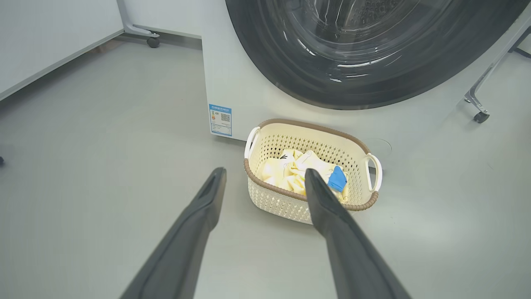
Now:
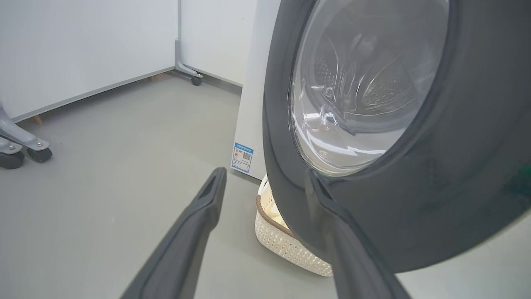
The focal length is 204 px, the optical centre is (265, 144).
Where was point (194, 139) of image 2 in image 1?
[164, 110]
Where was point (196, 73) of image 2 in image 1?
[151, 32]
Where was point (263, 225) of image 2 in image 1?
[257, 190]
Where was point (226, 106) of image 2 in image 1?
[192, 66]
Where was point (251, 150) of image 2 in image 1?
[229, 110]
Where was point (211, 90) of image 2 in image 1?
[172, 50]
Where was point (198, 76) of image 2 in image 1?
[153, 36]
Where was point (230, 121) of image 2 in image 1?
[201, 83]
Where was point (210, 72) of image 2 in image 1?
[166, 29]
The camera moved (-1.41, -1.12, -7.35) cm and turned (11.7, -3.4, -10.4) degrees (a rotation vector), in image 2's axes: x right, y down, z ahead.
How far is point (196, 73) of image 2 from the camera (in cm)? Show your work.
Same point in image 1: (151, 32)
Lens distortion: small
Without the rotation = (151, 32) rotated by (-11.7, 3.4, 10.4) degrees = (191, 68)
Parallax in x = 191 - 196 = -5 px, too small to triangulate
Depth ≈ 129.1 cm
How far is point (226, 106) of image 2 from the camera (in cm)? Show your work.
Same point in image 1: (192, 66)
Lens distortion: small
Without the rotation = (192, 66) rotated by (-11.7, 3.4, 10.4) degrees = (220, 102)
Parallax in x = 220 - 226 = -6 px, too small to triangulate
Depth ≈ 113.6 cm
